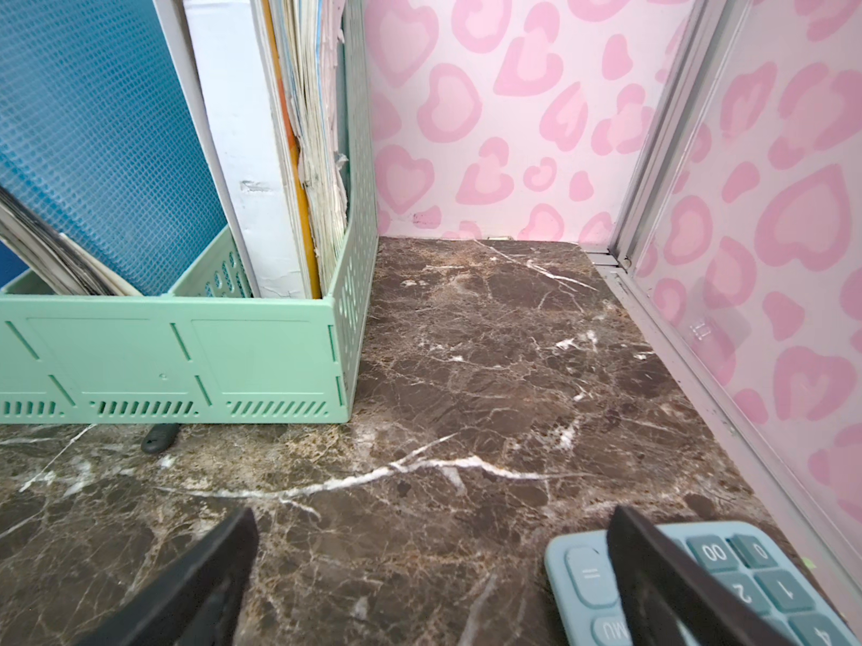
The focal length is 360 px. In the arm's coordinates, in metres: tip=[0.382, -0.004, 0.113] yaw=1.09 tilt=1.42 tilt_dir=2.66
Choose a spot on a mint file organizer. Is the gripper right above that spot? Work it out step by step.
Mint file organizer: pixel (130, 364)
Where the gripper would land: below the image
Offset right in the image ≈ -0.172 m
Offset up in the image ≈ 0.107 m
Image right, in the arm's axes = (cos(yaw), sin(yaw)) = (cos(1.09), sin(1.09)) = (0.462, 0.887)
Image up, in the arm's axes = (-sin(yaw), cos(yaw)) = (-0.887, 0.462)
Move = offset right * image right + offset up * image up = -0.172 * (0.462, 0.887) + 0.107 * (-0.887, 0.462) = (-0.174, -0.103) m
Goal = tip + move = (0.382, -0.004) + (-0.174, -0.103) = (0.208, -0.107) m
Length of the move = sqrt((-0.174)^2 + (-0.103)^2) = 0.202 m
Lined up (within 0.02 m)? 0.202 >= 0.02, so no
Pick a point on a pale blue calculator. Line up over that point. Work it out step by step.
Pale blue calculator: pixel (715, 554)
Where the gripper would land: below the image
Offset right in the image ≈ 0.141 m
Offset up in the image ≈ 0.036 m
Image right, in the arm's axes = (cos(yaw), sin(yaw)) = (cos(1.09), sin(1.09)) = (0.462, 0.887)
Image up, in the arm's axes = (-sin(yaw), cos(yaw)) = (-0.887, 0.462)
Move = offset right * image right + offset up * image up = 0.141 * (0.462, 0.887) + 0.036 * (-0.887, 0.462) = (0.033, 0.142) m
Goal = tip + move = (0.382, -0.004) + (0.033, 0.142) = (0.415, 0.138) m
Length of the move = sqrt(0.033^2 + 0.142^2) = 0.146 m
Lined up already (within 0.02 m)? 0.146 >= 0.02, so no
